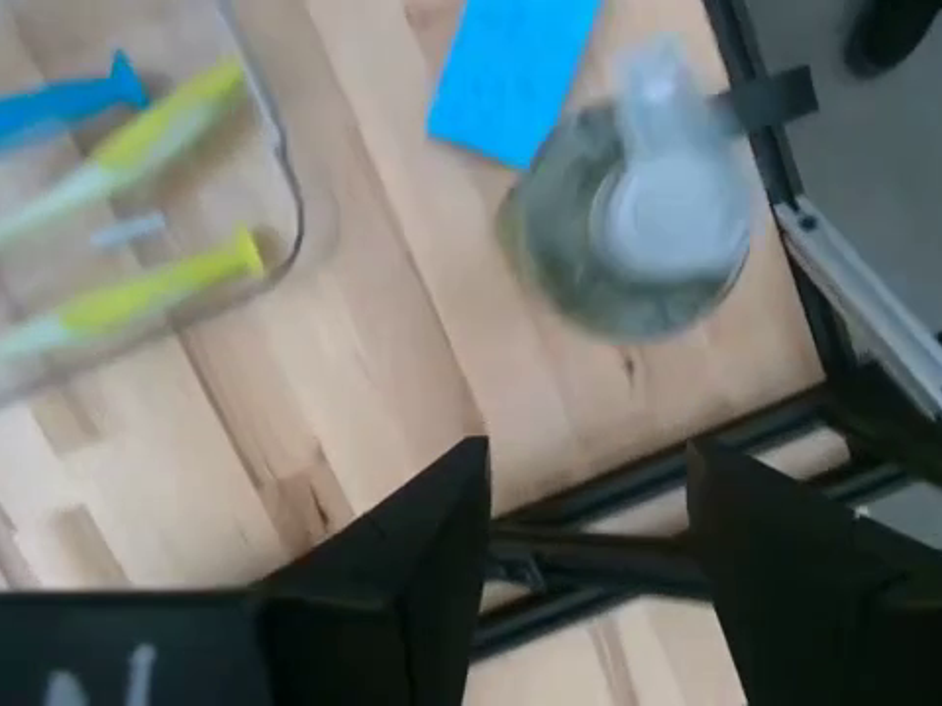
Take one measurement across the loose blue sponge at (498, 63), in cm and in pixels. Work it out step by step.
Real size ≈ 6.5 cm
Endpoints: (451, 47), (571, 89)
Size in pixels = √((571 - 451)² + (89 - 47)²) = 127 px
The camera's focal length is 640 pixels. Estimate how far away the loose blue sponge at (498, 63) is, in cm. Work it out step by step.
Depth = focal length × real size / size in pixels = 640 × 6.5 / 127 = 32.8 cm
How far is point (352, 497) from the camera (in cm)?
37.3
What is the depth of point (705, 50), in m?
0.347
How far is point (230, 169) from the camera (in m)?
0.337
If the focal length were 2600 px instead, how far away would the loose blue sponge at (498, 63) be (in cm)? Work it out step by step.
Depth = focal length × real size / size in pixels = 2600 × 6.5 / 127 = 133.1 cm
